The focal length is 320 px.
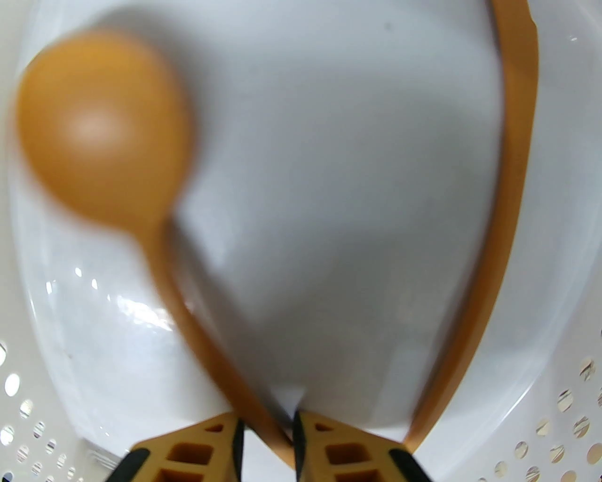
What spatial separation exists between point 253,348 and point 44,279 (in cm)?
6.7

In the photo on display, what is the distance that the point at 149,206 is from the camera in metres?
0.06

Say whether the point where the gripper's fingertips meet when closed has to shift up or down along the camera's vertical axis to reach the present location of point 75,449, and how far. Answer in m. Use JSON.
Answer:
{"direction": "down", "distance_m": 0.053}

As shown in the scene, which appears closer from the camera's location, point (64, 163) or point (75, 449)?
point (64, 163)

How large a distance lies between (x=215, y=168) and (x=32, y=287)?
0.244ft

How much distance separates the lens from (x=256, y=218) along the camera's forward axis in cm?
6.6

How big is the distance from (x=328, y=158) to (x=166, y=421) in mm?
102

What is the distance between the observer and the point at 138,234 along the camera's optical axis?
6.4 cm

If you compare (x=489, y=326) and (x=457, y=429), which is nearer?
(x=489, y=326)

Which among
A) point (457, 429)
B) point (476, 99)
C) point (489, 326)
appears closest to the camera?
point (476, 99)

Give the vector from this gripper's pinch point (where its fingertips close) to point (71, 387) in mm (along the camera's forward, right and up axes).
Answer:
(7, -83, -9)

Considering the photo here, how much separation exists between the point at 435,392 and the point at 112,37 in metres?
0.13

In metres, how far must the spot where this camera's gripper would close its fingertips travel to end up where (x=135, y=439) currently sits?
0.07

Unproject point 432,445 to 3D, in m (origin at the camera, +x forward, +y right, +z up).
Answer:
(0.098, 0.068, -0.085)

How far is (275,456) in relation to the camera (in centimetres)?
10.0

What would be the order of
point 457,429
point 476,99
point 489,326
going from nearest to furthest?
1. point 476,99
2. point 489,326
3. point 457,429

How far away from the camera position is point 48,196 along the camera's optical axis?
0.06m

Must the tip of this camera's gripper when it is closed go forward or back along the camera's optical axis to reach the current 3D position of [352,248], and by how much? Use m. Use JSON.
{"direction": "back", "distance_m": 0.023}

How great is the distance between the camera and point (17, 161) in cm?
6.3

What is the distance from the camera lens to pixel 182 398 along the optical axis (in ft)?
0.29

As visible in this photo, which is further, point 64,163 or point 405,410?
point 405,410

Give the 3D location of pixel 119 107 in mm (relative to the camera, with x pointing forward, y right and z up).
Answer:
(52, -30, 27)

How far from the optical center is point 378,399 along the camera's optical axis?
0.09 m

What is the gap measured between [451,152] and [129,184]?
67mm

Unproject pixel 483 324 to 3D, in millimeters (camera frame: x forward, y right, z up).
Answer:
(70, 59, -22)

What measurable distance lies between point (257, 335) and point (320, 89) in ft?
0.19

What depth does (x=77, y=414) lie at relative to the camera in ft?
0.34
